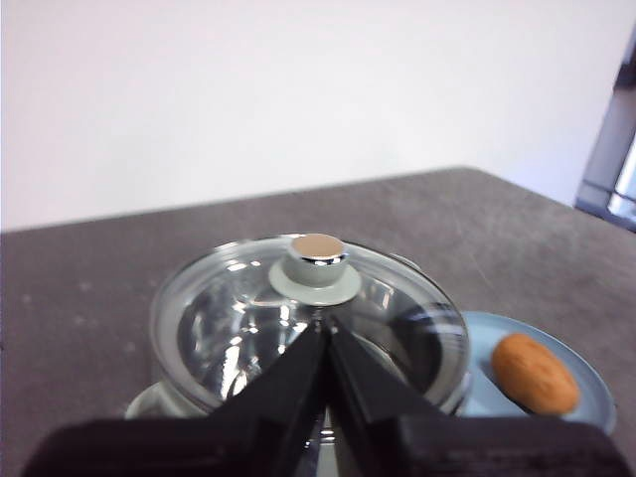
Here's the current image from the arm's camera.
What's the actual width across the potato? Roughly is fine.
61 mm
how far away is the plate from the camera in this shot
Roughly is fine.
496 mm
What's the 3D distance the plate at (585,374) to the potato at (535,374)? Roughly is fine.
97 mm
how far away is the potato from the camera in this shot
Roughly is fine.
443 mm
